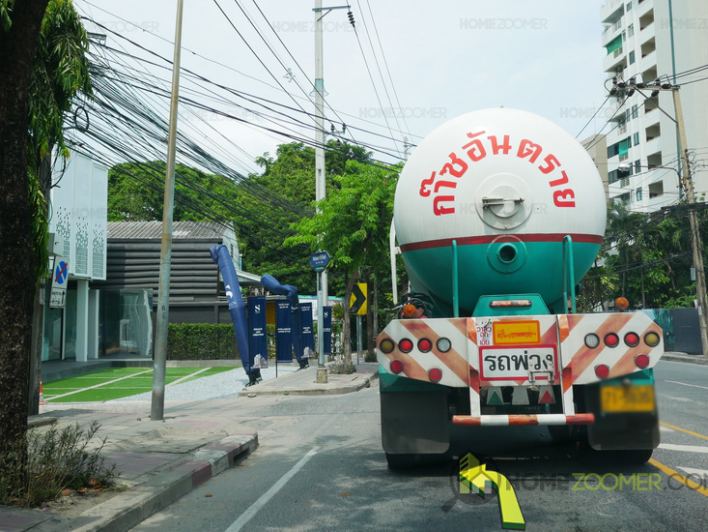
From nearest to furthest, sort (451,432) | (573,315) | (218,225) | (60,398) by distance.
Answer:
1. (573,315)
2. (451,432)
3. (60,398)
4. (218,225)

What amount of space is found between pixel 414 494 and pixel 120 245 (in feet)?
79.8

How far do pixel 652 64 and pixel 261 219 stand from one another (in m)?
35.1

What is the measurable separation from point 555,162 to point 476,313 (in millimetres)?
1630

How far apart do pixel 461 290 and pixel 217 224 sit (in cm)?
2629

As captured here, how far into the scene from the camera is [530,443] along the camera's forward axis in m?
8.09

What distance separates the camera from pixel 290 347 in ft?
75.3

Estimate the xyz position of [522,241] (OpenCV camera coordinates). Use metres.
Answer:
(1.58, -0.23, 6.20)

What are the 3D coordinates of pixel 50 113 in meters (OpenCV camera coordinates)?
(-4.55, -2.28, 9.89)

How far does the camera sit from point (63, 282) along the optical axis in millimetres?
11133

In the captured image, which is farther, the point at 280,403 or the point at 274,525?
the point at 280,403

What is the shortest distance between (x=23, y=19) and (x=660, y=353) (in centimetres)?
613

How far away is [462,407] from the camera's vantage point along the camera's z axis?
21.2 feet

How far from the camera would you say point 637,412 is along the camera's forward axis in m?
1.69

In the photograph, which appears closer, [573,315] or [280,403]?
[573,315]

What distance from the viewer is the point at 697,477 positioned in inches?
234

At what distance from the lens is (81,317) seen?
24047 millimetres

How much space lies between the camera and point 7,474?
5254 mm

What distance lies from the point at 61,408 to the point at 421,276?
9.17 meters

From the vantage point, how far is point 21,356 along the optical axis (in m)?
5.51

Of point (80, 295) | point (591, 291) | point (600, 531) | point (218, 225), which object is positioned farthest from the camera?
point (218, 225)

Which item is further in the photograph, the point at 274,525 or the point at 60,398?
the point at 60,398

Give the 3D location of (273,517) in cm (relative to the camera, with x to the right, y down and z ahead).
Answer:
(-64, 200, 524)
